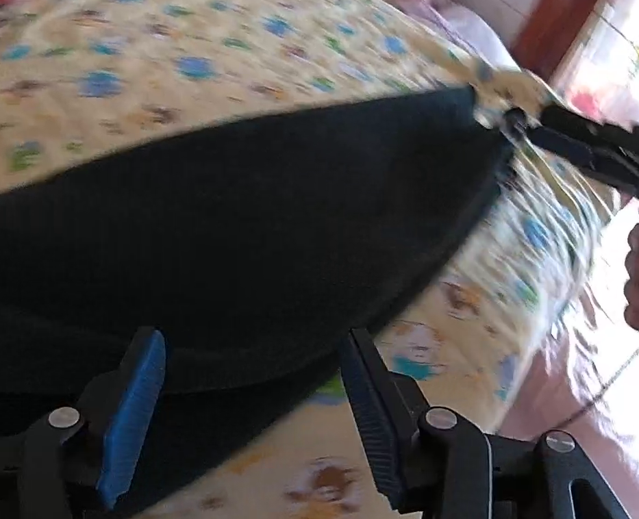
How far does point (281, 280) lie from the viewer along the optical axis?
185 millimetres

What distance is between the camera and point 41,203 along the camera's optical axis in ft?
0.484

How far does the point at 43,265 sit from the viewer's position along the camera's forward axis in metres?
0.136

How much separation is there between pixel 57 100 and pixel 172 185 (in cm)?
13.3

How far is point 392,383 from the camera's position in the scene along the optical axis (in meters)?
0.092

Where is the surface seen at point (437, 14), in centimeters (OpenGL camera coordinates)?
(39.0, 72.7, -109.6)

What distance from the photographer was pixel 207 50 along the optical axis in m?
0.306

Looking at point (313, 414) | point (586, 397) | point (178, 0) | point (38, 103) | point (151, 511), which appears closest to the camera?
point (151, 511)

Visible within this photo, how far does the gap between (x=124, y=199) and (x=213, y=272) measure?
0.051 metres

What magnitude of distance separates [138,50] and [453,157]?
0.256 m

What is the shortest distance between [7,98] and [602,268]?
1.481 m

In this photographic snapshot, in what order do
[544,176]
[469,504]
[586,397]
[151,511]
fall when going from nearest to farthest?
[469,504] < [151,511] < [544,176] < [586,397]

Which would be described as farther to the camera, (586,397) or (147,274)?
(586,397)

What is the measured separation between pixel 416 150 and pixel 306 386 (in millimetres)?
181

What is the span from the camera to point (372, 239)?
22.1 centimetres

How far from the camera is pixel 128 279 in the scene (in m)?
0.152

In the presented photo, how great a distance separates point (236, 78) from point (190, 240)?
18.0 centimetres

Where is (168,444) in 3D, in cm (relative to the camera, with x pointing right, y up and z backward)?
(-5.1, -6.7, -13.4)

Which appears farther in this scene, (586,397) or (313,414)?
(586,397)

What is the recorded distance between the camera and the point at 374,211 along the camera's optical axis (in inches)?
9.17

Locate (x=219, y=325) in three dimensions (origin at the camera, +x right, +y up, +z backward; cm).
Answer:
(-3.9, -2.7, -16.3)

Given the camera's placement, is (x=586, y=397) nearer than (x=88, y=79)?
No

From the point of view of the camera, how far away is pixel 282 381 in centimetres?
16.5
